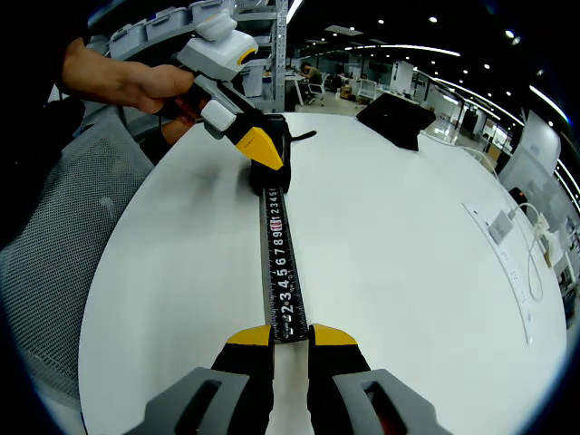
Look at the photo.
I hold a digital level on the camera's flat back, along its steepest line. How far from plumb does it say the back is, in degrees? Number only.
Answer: 45
